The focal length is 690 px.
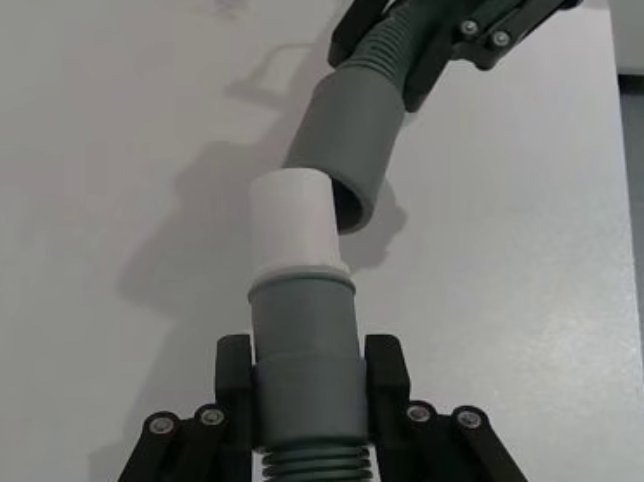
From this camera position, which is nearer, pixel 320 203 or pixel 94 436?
pixel 320 203

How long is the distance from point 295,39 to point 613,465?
0.854 ft

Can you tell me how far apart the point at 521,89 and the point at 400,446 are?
28.6 centimetres

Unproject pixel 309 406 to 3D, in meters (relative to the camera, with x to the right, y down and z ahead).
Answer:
(-0.003, 0.036, 0.145)

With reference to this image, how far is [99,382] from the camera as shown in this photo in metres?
0.24

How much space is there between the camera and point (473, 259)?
0.31m

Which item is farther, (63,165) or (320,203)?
(63,165)

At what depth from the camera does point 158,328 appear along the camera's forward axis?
257 millimetres

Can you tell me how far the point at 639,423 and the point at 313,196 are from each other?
19.4cm

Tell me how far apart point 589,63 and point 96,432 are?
0.33 meters

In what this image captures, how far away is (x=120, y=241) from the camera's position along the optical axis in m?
0.28

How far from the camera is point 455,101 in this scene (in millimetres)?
367

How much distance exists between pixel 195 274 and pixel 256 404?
133 millimetres

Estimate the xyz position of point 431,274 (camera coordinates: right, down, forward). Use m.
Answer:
(0.047, 0.015, 0.299)

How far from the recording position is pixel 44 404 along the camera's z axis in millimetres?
230

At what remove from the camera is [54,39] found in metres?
0.34

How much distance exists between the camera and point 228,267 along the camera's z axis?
28.1cm

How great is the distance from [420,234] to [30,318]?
0.17 metres

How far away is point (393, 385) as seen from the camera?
0.15m

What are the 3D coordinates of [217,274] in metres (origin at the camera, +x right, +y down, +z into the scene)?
(-0.043, 0.014, 0.278)

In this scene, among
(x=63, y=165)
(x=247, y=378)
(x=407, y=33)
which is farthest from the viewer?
(x=63, y=165)

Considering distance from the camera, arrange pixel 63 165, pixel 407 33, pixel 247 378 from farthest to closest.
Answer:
pixel 63 165
pixel 407 33
pixel 247 378

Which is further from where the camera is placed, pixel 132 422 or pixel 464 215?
pixel 464 215
